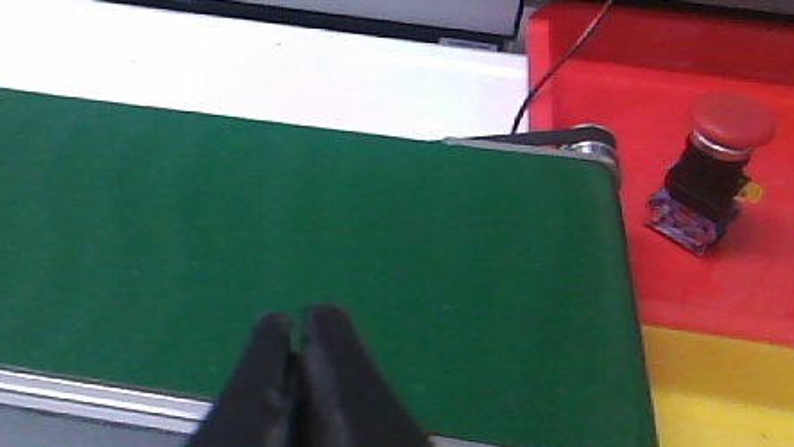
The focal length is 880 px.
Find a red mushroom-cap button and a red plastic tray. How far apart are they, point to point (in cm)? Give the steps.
Red mushroom-cap button: at (733, 121), depth ≈ 40.6 cm
Red plastic tray: at (760, 284), depth ≈ 43.1 cm
Difference in the image plane ≈ 8.2 cm
Depth difference = 43.1 − 40.6 = 2.5 cm
Straight-line distance = √(difference in the image plane² + depth difference²) = √(8.2² + 2.5²) = 8.6 cm
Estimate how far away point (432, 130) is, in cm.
52.3
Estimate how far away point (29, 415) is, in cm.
32.0
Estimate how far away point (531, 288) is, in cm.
33.9
